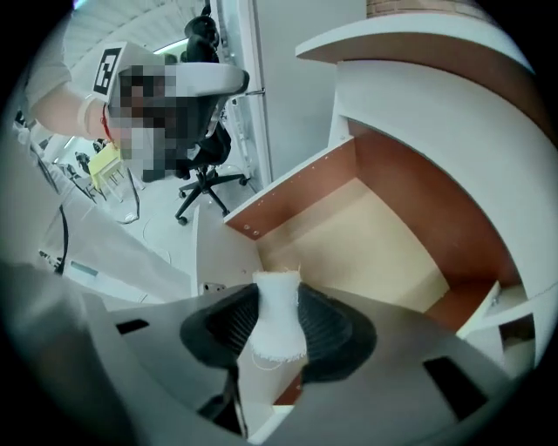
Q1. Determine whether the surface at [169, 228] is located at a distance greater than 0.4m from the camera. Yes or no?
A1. Yes

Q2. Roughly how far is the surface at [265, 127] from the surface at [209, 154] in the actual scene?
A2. 0.369m

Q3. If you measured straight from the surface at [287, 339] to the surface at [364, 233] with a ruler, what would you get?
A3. 0.199m

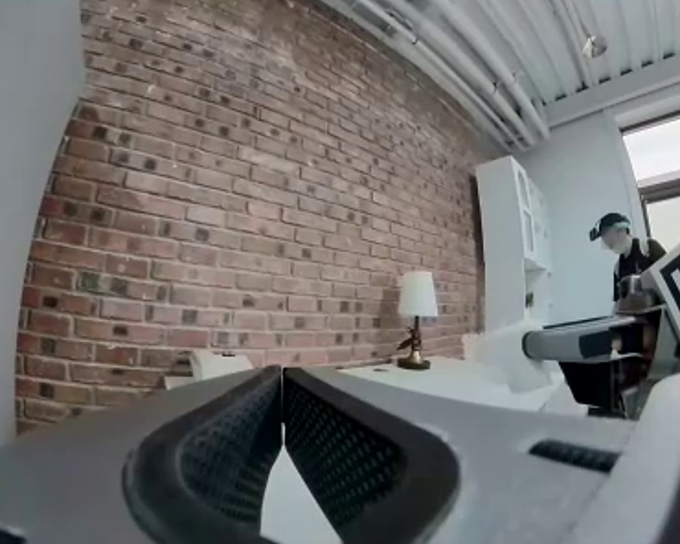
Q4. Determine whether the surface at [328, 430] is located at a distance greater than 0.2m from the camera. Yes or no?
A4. No

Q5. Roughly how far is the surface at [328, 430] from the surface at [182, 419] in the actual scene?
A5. 0.041m

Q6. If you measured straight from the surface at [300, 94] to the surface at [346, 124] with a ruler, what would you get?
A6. 0.241m

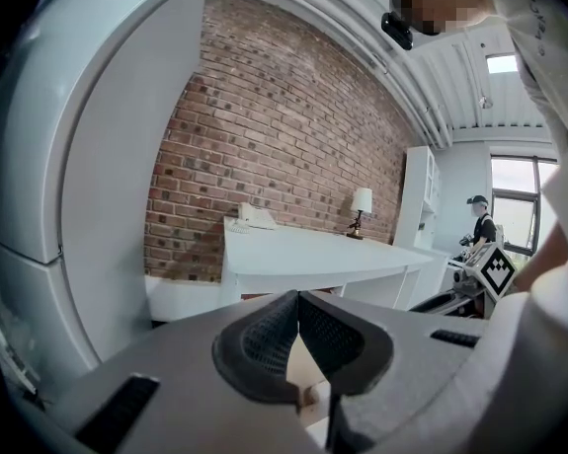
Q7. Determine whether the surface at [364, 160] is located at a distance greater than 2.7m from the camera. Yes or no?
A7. No

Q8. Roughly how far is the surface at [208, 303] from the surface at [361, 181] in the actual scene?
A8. 1.402m

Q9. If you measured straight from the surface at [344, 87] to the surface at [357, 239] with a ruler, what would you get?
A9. 1.240m

